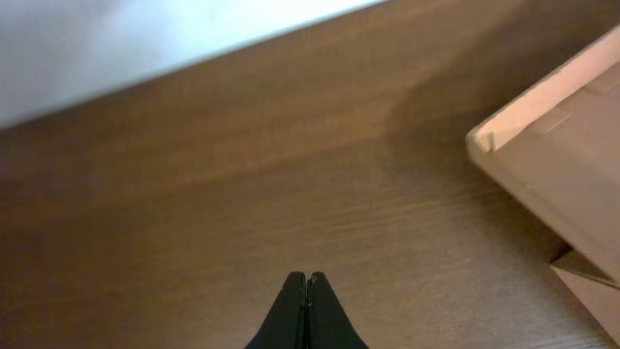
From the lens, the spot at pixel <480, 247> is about 315mm away.
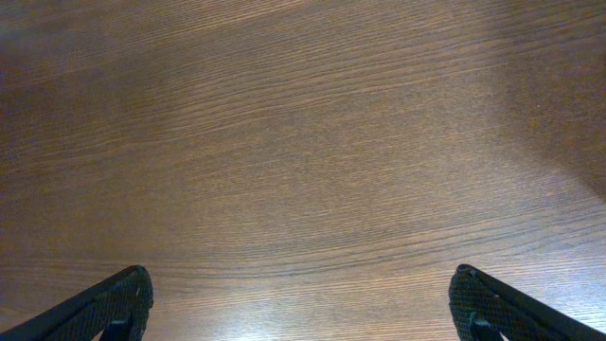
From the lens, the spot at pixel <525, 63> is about 268mm away.
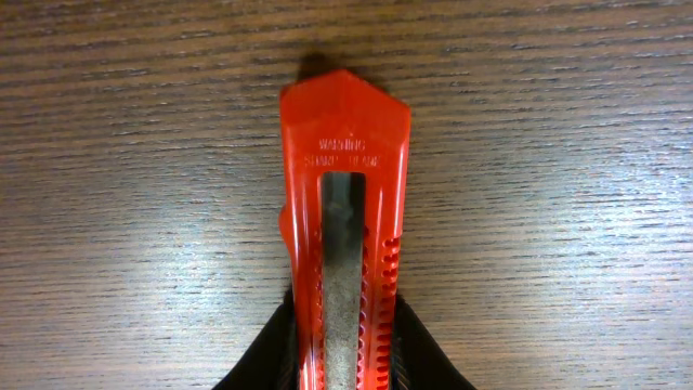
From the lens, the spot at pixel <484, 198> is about 80mm away.
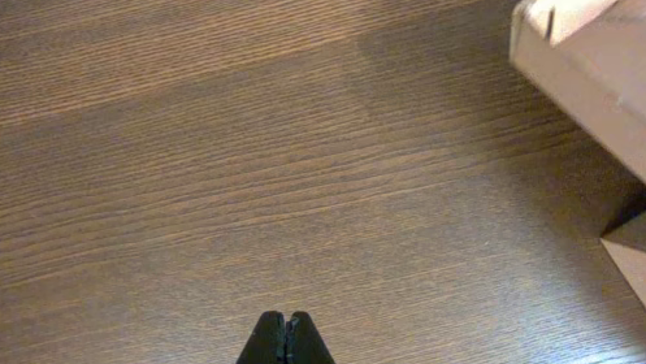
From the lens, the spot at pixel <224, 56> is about 272mm away.
